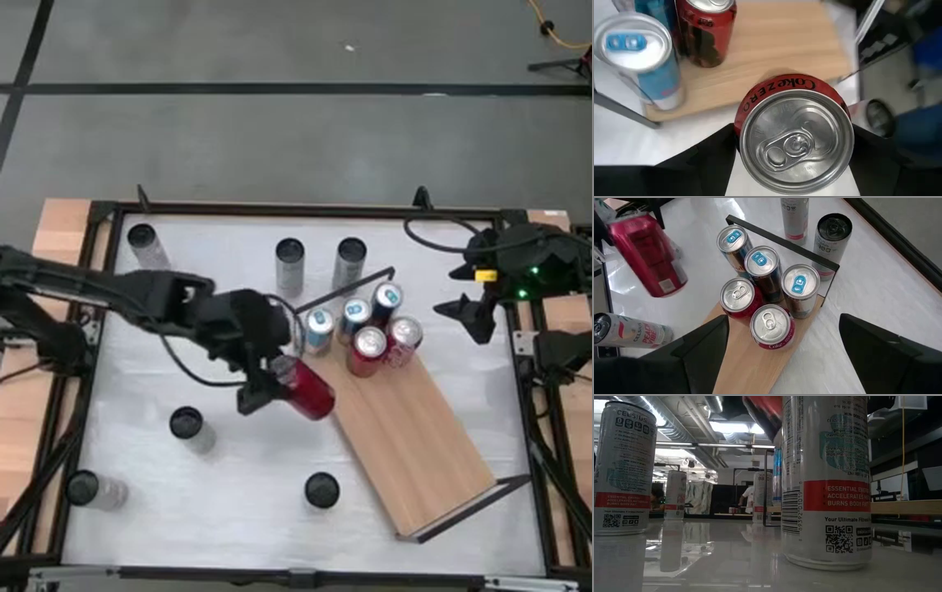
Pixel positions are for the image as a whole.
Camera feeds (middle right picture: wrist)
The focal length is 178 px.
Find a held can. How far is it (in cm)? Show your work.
Position in the image: (648, 255)
Edges: (630, 266), (669, 238)
Size in the image = sqrt((669 - 630)^2 + (266 - 238)^2) = 48 px
Real size ≈ 6.8 cm
Distance from the camera = focal length * real size / size in the image = 178 * 6.8 / 48 = 25.2 cm
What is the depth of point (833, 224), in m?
0.29
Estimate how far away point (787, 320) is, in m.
0.24
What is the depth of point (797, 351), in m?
0.38
